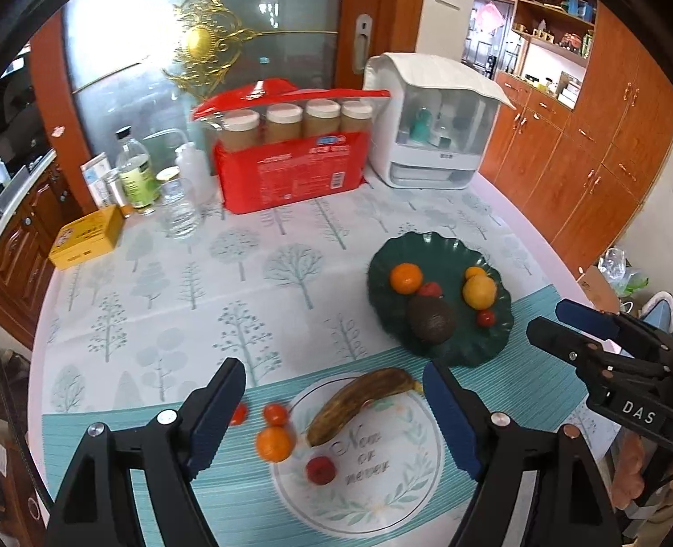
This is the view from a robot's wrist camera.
more distant: the spot at pixel x=383, y=193 or the spot at pixel x=342, y=372 - The spot at pixel x=383, y=193.
the spot at pixel x=471, y=98 distance to camera - 428 millimeters.
camera depth of the spot at pixel x=119, y=286 - 364 millimeters.
